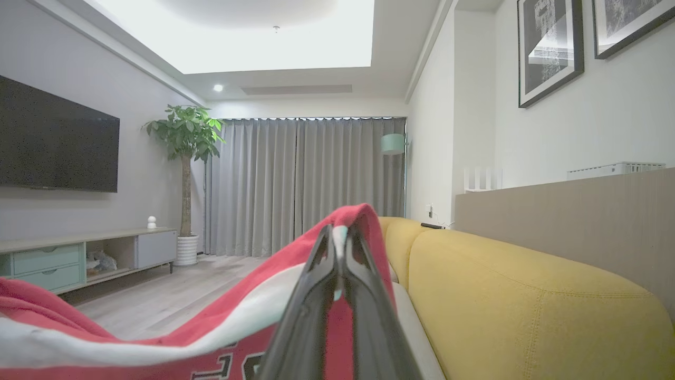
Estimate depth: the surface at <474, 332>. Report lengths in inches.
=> About 25.2in.
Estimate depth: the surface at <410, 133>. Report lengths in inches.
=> About 133.6in.
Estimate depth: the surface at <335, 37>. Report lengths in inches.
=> About 94.1in.
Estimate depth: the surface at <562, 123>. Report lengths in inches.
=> About 43.4in.
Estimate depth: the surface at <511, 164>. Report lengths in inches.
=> About 59.5in.
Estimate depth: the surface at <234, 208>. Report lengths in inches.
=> About 152.2in.
